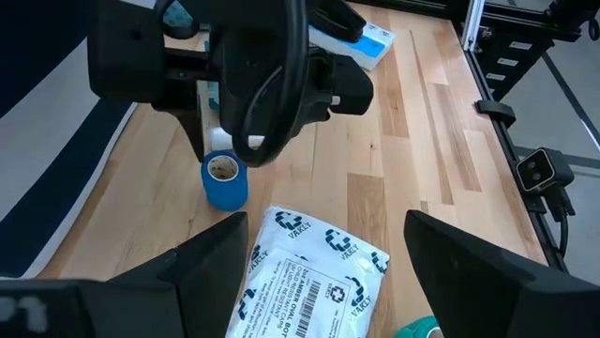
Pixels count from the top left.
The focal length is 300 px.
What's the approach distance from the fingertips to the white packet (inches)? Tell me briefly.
Around 4.5 inches to go.

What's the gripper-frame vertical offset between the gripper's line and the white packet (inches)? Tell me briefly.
Just 4.2 inches down.

